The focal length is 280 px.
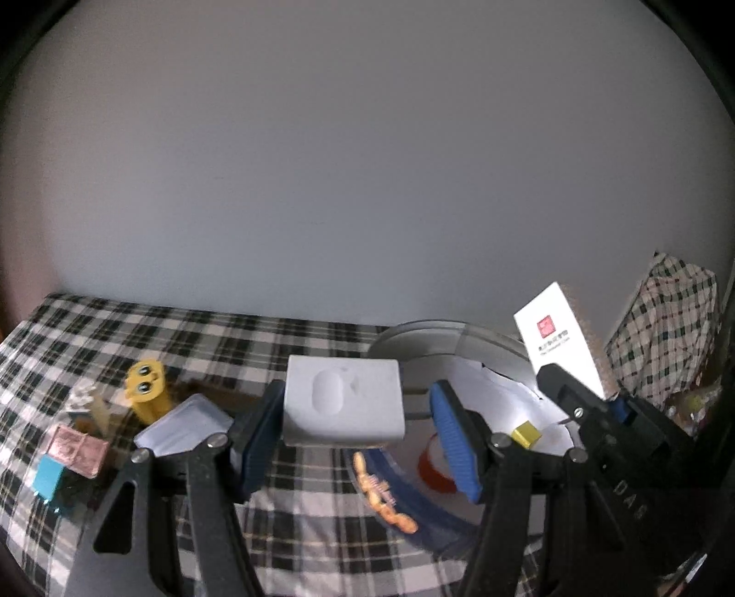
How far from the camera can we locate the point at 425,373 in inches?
12.90

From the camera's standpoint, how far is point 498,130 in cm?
28.2

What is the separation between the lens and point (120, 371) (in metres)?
0.229

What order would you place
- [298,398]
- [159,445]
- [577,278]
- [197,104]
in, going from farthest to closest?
1. [577,278]
2. [197,104]
3. [159,445]
4. [298,398]

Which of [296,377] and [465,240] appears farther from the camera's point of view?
[465,240]

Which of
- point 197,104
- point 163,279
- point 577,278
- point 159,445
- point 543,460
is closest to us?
point 543,460

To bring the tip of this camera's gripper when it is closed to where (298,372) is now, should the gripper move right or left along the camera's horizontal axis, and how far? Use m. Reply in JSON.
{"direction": "left", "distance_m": 0.024}

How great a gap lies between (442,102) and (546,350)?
309mm

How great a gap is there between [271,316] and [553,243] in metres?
0.472

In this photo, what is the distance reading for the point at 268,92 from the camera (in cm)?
23.9

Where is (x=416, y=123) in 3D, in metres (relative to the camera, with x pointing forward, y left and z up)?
(0.277, -0.069, 0.230)

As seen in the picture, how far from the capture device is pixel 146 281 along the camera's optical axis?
13.12 inches

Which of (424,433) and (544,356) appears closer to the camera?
(544,356)

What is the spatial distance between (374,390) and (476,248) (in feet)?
1.114

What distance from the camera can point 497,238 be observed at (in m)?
0.370

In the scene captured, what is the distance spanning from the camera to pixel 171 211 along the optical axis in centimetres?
29.5

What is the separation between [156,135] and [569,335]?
46.5 cm

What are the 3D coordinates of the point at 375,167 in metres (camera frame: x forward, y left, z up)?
(0.305, -0.020, 0.177)

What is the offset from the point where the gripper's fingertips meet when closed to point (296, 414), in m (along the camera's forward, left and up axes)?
(-0.032, 0.023, -0.002)

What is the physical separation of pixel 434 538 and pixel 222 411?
20.2 cm

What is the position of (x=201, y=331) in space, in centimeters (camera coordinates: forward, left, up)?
(32.7, 20.7, -2.2)

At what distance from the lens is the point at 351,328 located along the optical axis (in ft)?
1.325

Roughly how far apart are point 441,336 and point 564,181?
331 millimetres

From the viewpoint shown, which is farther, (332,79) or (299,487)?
(332,79)

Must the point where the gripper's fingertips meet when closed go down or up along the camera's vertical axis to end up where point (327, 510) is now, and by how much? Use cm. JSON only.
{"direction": "down", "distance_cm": 11.4}

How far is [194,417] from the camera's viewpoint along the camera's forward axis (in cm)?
19.5

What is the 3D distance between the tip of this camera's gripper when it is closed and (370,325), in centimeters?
28.9
